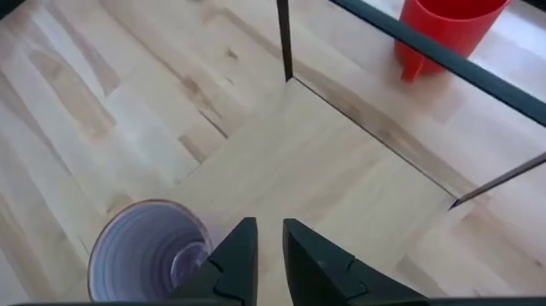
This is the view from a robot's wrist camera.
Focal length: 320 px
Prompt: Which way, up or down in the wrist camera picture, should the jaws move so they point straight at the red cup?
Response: up

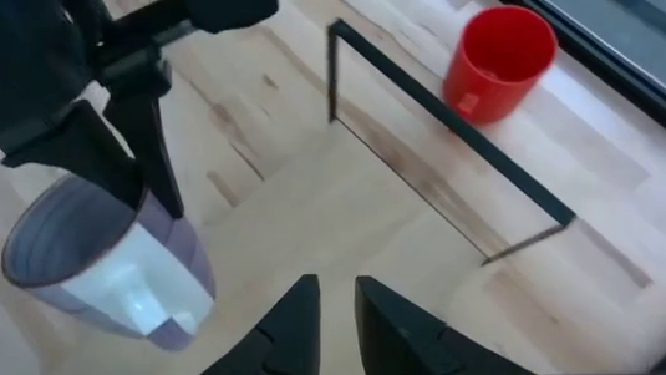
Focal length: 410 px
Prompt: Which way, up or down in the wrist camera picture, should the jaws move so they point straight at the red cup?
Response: up

